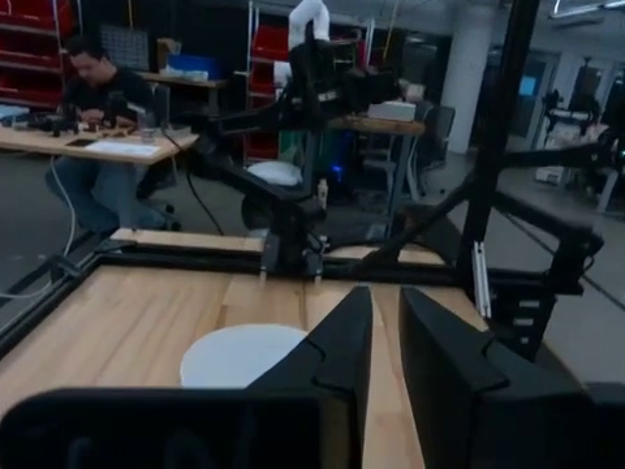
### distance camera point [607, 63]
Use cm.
Approx. 451 centimetres

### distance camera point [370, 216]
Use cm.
Approx. 282 centimetres

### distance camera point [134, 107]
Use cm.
Approx. 255 centimetres

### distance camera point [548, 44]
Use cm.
Approx. 462 centimetres

